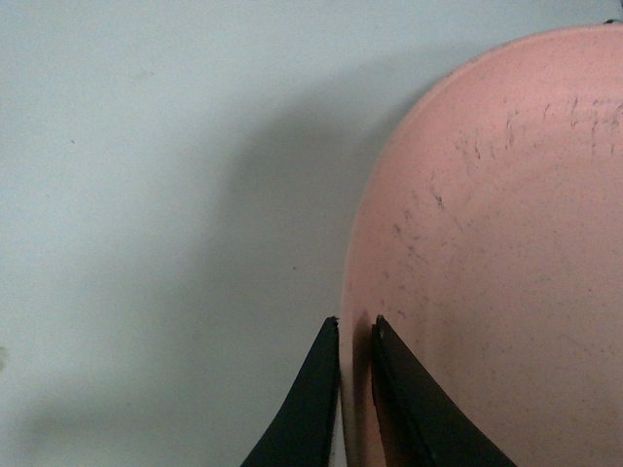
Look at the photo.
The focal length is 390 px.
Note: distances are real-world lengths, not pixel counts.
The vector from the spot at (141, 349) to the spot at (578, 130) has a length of 6.8 in.
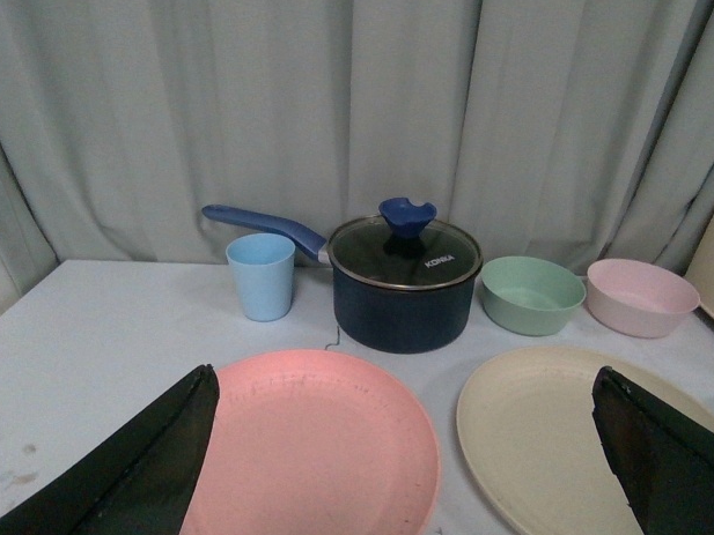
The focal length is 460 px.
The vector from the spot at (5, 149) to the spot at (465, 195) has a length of 21.8 in.
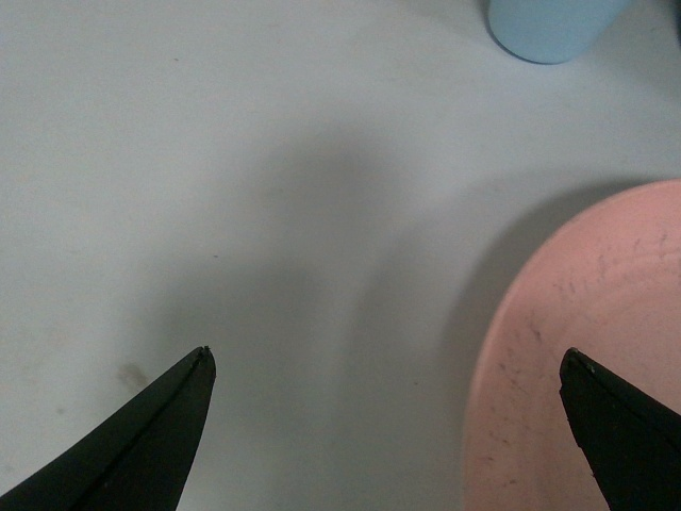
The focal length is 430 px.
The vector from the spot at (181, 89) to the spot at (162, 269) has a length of 3.9 in.
